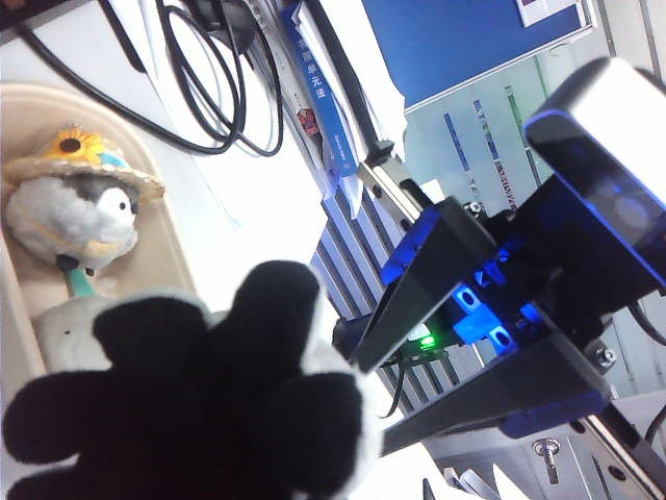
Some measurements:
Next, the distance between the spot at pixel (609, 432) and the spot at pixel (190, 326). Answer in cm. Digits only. 15.8
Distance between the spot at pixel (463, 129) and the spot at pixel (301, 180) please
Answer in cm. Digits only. 48.6
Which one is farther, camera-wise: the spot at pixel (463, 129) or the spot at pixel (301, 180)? spot at pixel (463, 129)
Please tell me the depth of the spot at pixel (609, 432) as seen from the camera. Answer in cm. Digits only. 17.4
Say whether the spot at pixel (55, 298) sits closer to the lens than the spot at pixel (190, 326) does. No.
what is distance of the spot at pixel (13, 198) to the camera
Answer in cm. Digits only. 22.9
